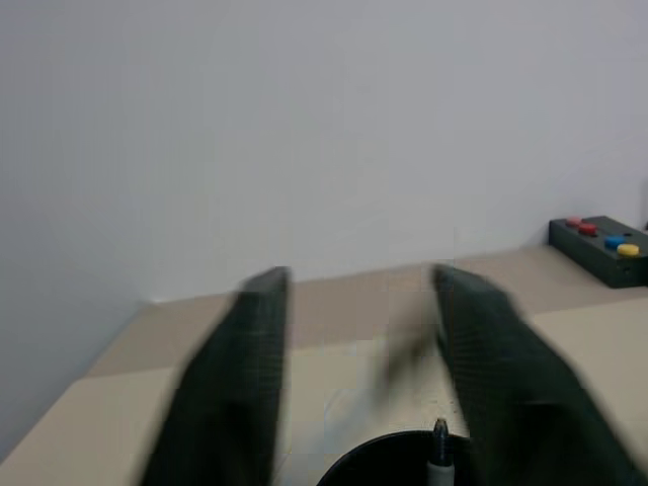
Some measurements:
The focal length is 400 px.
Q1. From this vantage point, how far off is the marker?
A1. Roughly 18.0 cm.

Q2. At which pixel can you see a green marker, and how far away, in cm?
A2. This photo doesn't show any green marker.

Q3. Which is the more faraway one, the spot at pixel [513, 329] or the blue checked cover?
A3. I don't see a blue checked cover.

